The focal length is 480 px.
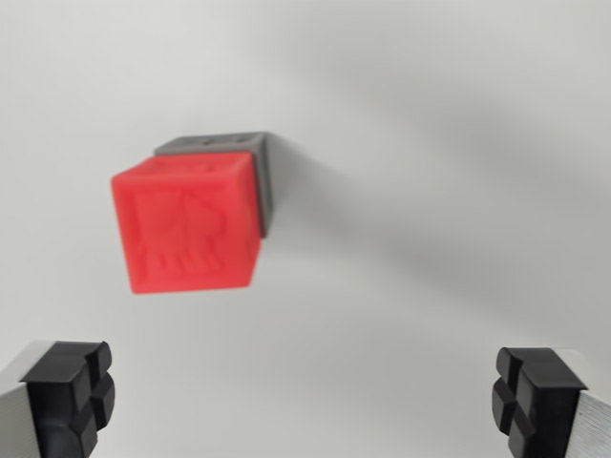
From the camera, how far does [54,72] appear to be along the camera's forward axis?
0.965 ft

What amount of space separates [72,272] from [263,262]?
0.131 m

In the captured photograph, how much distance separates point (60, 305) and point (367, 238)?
0.714ft

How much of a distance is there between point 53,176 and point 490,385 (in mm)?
334

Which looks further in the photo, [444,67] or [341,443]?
[341,443]

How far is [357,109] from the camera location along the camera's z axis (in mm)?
300

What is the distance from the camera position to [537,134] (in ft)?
0.998

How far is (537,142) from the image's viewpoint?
30.6cm

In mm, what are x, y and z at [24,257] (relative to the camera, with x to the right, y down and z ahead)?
(-195, 18, 328)

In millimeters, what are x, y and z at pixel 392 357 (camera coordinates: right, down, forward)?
(57, 92, 350)

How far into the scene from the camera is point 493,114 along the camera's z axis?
301 mm

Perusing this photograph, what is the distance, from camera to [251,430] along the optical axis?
14.55 inches

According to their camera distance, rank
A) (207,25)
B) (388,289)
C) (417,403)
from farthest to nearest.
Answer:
1. (417,403)
2. (388,289)
3. (207,25)

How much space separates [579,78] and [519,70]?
0.037 m

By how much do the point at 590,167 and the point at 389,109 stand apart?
13.4 centimetres

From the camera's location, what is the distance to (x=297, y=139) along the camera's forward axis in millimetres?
305

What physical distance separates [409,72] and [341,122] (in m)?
0.050

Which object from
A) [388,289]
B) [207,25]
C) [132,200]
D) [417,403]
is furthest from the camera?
[417,403]

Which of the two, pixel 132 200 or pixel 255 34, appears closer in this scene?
pixel 132 200

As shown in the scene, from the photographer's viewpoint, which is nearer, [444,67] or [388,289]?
[444,67]

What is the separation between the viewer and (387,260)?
32.8 centimetres

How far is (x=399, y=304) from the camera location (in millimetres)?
338

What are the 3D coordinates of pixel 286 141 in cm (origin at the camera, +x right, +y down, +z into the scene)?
(-1.7, -5.6, 30.6)
